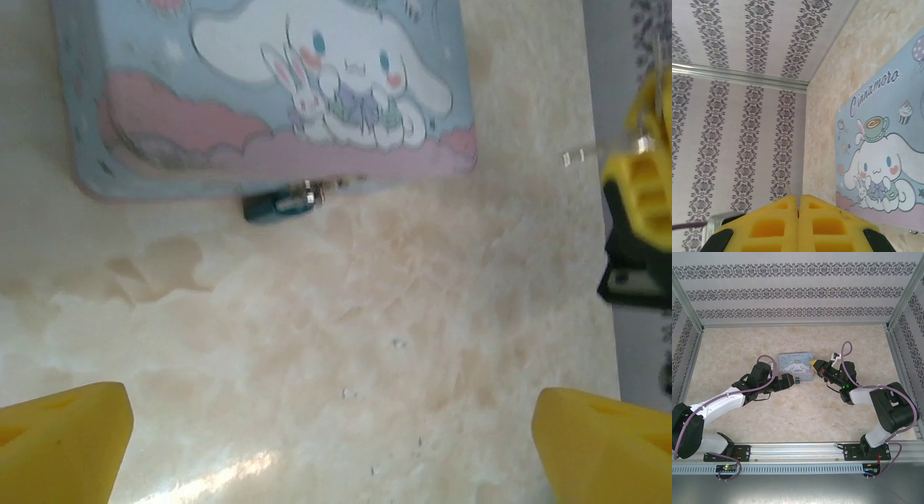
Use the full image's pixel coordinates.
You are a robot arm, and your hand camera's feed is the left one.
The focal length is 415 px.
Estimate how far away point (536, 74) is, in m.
0.448
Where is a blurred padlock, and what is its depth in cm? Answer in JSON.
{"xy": [278, 202], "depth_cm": 18.8}
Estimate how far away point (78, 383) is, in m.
0.157
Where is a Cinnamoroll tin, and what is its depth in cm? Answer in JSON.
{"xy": [158, 105], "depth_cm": 10.9}
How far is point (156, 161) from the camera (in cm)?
10.9
